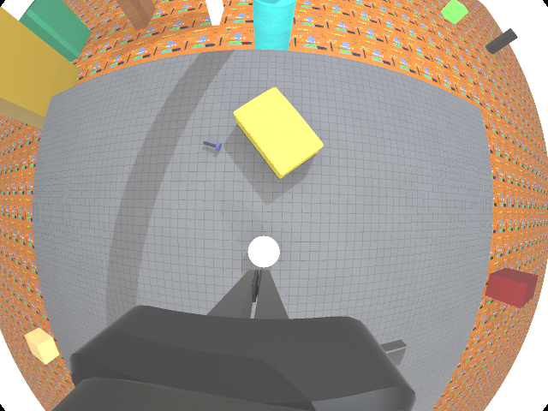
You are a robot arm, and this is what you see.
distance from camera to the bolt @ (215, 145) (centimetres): 27
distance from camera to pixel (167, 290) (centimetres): 27
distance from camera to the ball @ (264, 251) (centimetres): 24
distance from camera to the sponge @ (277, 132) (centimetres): 24
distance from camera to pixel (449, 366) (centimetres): 30
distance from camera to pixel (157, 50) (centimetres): 94
